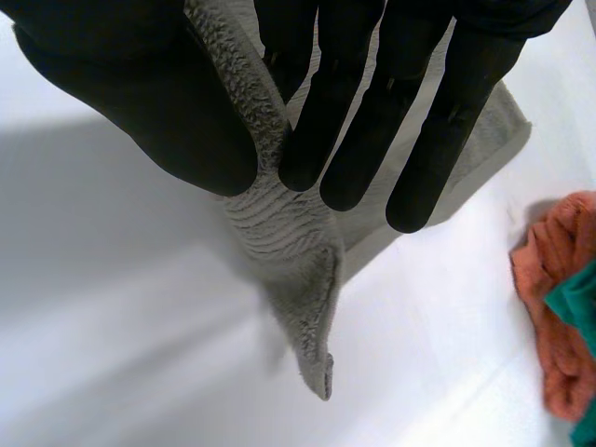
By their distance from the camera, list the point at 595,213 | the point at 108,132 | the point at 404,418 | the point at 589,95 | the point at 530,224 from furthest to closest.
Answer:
the point at 589,95 → the point at 530,224 → the point at 595,213 → the point at 404,418 → the point at 108,132

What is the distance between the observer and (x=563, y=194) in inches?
16.23

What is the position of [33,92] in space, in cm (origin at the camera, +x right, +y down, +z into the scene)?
(-11.6, -5.7, 16.1)

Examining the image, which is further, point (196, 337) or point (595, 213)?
point (595, 213)

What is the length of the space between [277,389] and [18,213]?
15.2cm

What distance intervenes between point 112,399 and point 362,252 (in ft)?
0.522

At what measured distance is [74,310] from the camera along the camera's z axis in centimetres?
15.9

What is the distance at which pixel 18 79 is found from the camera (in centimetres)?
15.9

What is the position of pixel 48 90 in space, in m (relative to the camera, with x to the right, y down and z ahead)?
(-0.111, -0.059, 0.165)

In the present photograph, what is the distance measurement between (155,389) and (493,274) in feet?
0.929

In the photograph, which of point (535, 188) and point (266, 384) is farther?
point (535, 188)

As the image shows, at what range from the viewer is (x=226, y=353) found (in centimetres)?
19.0

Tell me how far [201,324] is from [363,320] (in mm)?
107

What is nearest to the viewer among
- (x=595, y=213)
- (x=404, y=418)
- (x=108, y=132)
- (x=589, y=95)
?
(x=108, y=132)

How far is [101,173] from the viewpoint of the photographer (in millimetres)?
171

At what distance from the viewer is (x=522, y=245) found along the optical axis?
349 millimetres

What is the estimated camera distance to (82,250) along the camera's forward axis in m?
0.163

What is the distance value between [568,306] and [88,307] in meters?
0.333

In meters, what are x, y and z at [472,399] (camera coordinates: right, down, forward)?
(0.140, 0.141, 0.286)

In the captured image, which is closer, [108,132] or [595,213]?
[108,132]

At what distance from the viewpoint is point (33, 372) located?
149 mm

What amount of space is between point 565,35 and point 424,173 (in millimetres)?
528

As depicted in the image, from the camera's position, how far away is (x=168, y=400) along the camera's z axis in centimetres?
17.3
